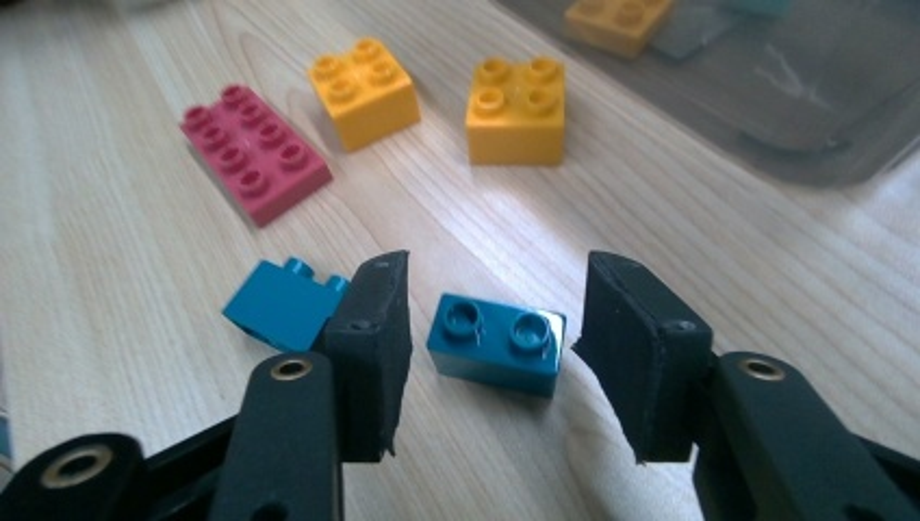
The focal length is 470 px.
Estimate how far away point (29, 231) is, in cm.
17.7
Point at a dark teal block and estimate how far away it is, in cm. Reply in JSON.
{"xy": [493, 341], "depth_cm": 11.2}
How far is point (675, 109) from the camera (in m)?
0.167
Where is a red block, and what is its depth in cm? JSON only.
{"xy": [263, 161], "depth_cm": 16.7}
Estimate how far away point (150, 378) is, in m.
0.139
